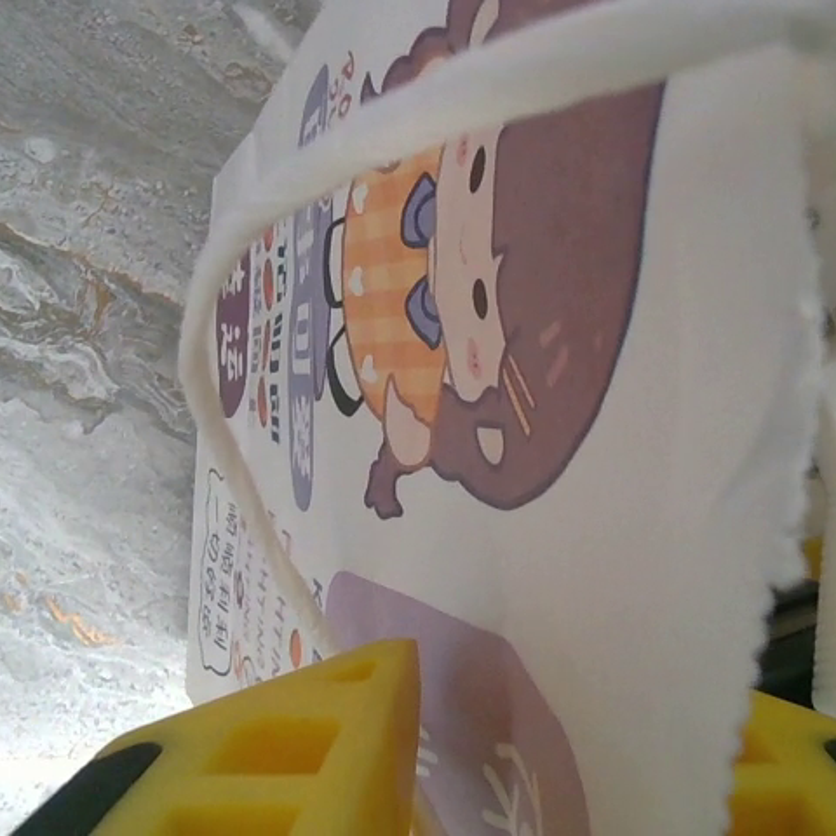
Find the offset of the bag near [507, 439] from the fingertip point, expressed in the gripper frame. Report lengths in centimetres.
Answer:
right 0.2 cm / up 3.5 cm / forward 0.3 cm
